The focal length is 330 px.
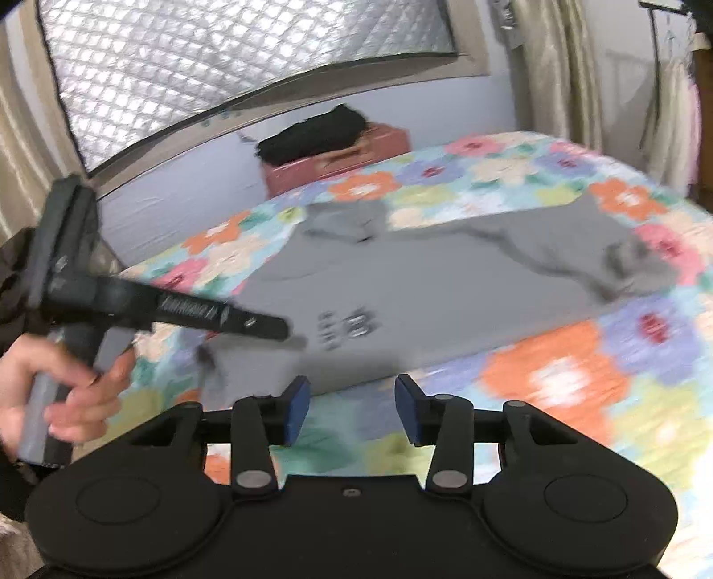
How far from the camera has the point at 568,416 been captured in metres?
0.25

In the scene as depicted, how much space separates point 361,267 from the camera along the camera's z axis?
47.5 centimetres

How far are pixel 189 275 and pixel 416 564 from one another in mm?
707

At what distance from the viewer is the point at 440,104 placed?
1090 millimetres

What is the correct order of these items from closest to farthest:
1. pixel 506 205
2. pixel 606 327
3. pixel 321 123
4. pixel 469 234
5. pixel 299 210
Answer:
pixel 606 327 → pixel 469 234 → pixel 506 205 → pixel 299 210 → pixel 321 123

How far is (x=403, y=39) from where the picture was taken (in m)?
0.83

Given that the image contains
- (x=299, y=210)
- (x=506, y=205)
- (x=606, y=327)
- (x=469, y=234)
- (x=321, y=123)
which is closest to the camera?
(x=606, y=327)

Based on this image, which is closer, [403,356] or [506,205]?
[403,356]

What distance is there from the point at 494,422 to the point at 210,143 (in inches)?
45.95

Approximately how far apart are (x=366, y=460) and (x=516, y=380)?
0.16m

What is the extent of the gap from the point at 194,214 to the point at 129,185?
0.28 meters

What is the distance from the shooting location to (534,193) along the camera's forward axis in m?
0.54

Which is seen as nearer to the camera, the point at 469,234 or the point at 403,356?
the point at 403,356

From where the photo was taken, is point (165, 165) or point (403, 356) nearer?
point (403, 356)

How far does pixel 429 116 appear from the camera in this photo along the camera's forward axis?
110.9 centimetres

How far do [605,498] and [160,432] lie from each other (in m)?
0.10

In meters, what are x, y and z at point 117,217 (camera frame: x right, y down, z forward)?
(-0.850, -0.340, 0.966)

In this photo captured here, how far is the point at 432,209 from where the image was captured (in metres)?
0.57

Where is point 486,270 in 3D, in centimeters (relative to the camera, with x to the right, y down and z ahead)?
(18.1, -5.3, 41.2)

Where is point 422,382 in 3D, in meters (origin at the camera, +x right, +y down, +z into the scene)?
(0.073, 0.072, 0.321)

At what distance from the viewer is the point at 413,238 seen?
19.66 inches

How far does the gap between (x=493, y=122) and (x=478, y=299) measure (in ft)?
4.08

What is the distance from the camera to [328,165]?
848 millimetres
